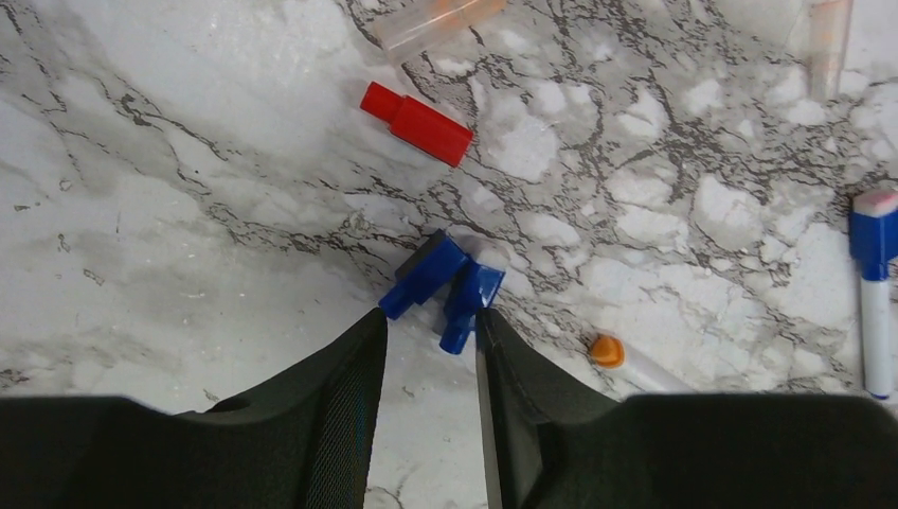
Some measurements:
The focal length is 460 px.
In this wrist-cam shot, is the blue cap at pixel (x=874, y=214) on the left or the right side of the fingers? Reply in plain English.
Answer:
From the hand's current position, the blue cap at pixel (x=874, y=214) is to the right.
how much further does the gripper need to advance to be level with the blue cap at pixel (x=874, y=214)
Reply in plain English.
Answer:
To be level with the blue cap at pixel (x=874, y=214), the gripper must still advance 4.7 cm.
